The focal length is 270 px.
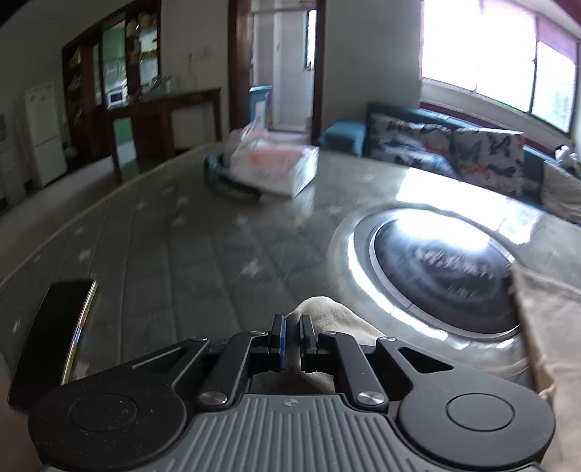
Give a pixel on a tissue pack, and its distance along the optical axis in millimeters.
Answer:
(276, 167), 389 millimeters

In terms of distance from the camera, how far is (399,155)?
1520 mm

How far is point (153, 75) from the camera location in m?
2.209

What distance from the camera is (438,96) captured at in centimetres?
199.6

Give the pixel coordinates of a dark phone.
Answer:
(55,327)

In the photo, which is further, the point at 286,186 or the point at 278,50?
the point at 278,50

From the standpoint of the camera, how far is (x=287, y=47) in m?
3.302

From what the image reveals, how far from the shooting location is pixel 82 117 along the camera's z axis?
2536 mm

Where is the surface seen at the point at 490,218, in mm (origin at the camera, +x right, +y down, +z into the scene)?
(363, -69, 395)

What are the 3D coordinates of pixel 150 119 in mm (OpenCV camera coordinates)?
(-1517, -1456, 2318)

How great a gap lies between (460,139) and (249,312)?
2002mm

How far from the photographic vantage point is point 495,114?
1829mm

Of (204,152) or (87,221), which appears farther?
(204,152)

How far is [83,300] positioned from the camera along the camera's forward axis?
0.679 feet

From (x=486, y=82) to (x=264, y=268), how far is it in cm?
307.5

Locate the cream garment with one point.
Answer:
(327, 312)

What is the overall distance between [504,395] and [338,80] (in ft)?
7.339

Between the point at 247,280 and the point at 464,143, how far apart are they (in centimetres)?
197.9

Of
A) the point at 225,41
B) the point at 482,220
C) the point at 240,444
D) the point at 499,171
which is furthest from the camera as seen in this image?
the point at 225,41

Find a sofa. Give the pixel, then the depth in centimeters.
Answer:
(454, 145), 156.8 centimeters

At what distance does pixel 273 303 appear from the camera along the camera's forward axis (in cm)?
23.5
